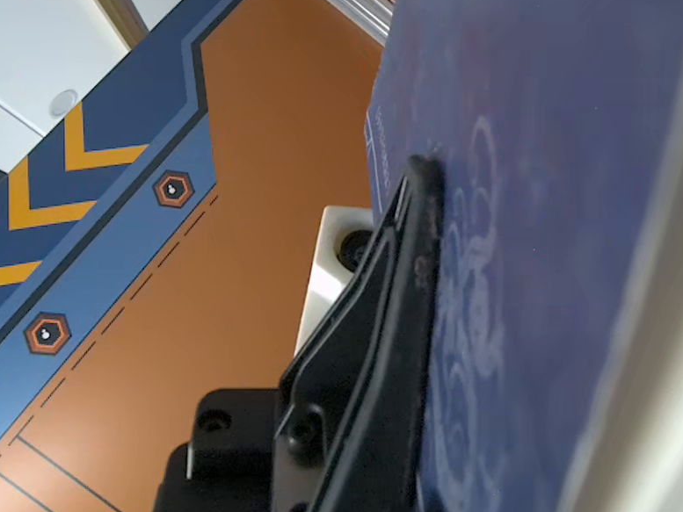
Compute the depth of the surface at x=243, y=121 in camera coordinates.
79.5 cm.

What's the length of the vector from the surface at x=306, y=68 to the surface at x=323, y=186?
15.4 cm.

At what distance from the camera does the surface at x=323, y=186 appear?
78.7 cm.

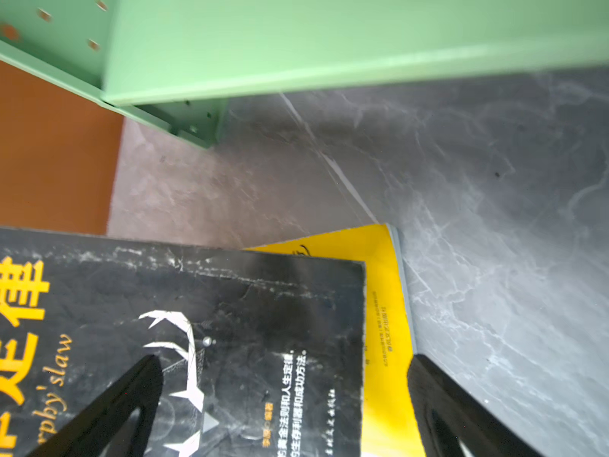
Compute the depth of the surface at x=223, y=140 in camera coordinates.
30.0 cm.

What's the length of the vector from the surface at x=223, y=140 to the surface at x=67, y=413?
26.2 cm.

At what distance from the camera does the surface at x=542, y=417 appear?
15.5 cm.

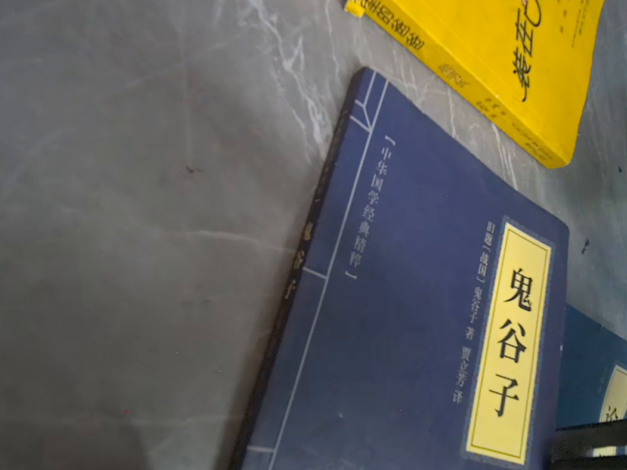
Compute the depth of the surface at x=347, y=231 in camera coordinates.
13.2 cm.

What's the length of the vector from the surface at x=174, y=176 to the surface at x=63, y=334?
4.3 cm.

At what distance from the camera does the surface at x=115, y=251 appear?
10.5 cm.

